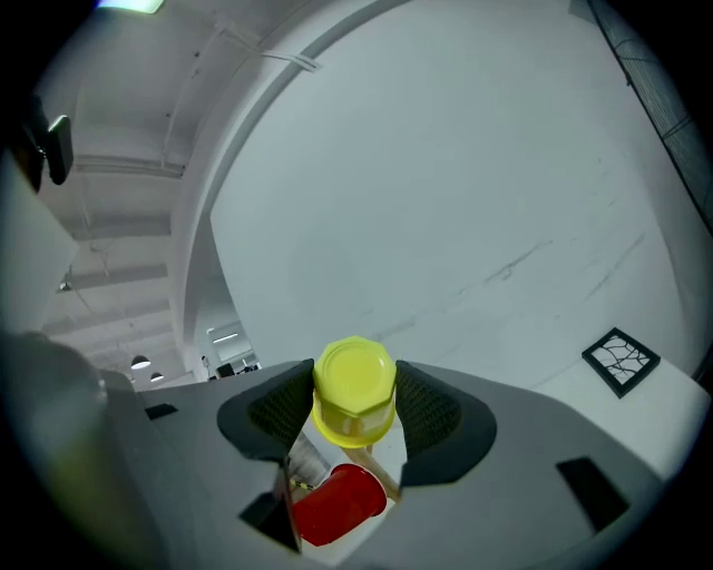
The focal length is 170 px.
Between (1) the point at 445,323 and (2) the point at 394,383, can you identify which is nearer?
(2) the point at 394,383

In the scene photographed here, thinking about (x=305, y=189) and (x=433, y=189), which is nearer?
(x=433, y=189)

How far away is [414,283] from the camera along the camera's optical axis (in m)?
0.354

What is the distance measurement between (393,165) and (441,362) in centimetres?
46.9

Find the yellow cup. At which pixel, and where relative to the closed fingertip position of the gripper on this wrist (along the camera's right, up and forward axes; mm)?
[354, 393], offset (6, -6, -26)

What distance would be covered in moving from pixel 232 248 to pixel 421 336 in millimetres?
899

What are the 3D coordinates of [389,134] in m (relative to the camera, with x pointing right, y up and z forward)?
(0.081, 0.366, 0.328)

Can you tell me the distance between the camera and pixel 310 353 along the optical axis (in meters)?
0.537

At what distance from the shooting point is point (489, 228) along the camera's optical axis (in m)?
0.269

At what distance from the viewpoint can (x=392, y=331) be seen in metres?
0.392

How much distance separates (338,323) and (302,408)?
0.390 meters

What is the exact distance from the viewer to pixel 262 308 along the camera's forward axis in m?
0.640

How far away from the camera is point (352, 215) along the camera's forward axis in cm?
40.3

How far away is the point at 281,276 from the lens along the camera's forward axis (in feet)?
1.820

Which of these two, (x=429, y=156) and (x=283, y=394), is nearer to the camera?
(x=283, y=394)

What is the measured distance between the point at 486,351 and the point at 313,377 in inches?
14.84

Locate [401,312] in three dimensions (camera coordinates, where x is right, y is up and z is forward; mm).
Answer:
(104, -67, 376)

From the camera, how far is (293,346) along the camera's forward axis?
57.4 cm
